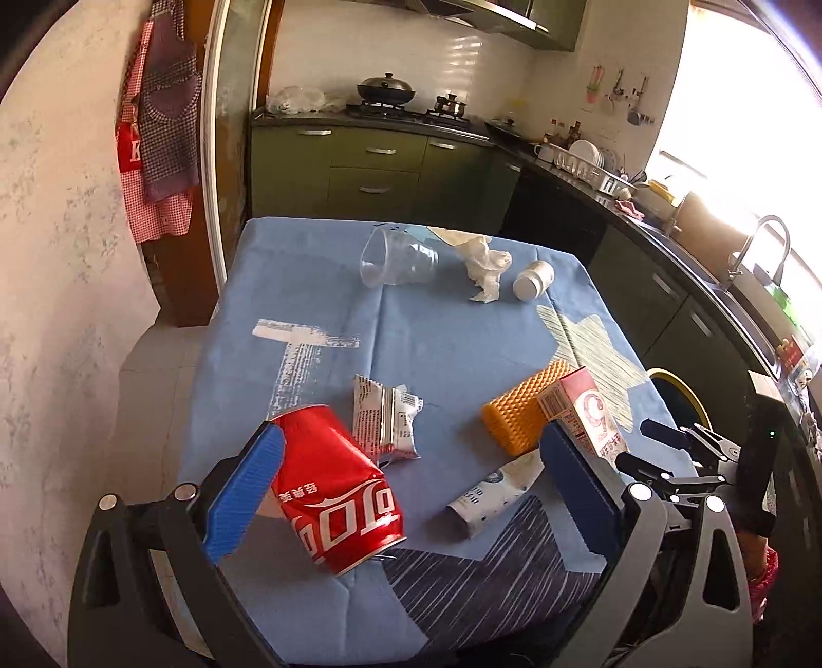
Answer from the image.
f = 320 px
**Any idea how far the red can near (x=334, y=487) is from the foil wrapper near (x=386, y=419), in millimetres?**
77 mm

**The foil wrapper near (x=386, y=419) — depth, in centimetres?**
24.3 cm

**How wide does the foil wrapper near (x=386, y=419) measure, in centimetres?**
5.0 cm

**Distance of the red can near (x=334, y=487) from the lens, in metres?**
0.178 m

